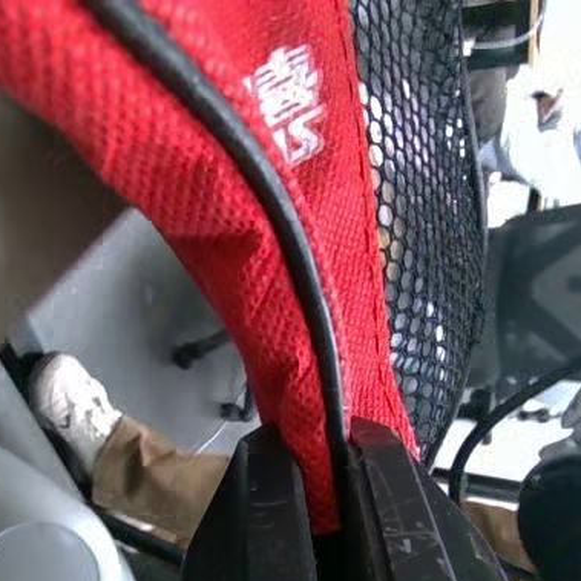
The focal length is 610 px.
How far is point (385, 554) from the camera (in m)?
0.07
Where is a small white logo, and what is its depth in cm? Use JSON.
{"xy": [285, 85], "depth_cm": 11.3}
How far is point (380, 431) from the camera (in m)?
0.08
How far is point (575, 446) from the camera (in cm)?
24.3
